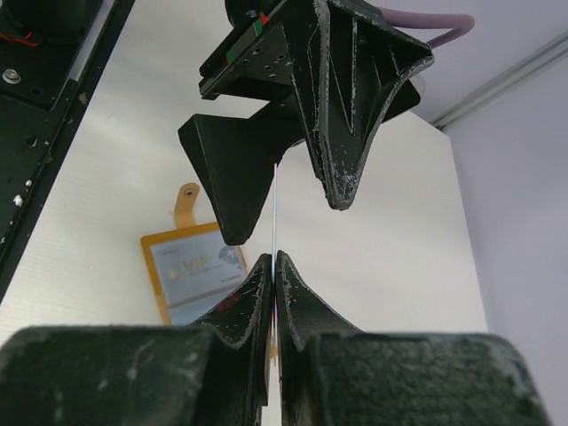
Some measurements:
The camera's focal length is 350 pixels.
Relative to the camera, the spot at 423,239 sits at a depth of 62 centimetres.
The spot at 72,58 lies at roughly 36 centimetres from the camera.
The spot at 434,119 appears at a camera distance of 88 centimetres.
Between the spot at 269,18 and the spot at 548,24, the distance is 77 centimetres.
The spot at 521,216 and the spot at 269,18 differ in depth, and the closer of them is the spot at 269,18.
The segment joining the spot at 434,119 and the spot at 268,177 has a length of 80 centimetres.
The camera is separated from the spot at 548,24 by 65 centimetres.
From where the picture was taken, the spot at 268,177 is about 21 centimetres away.
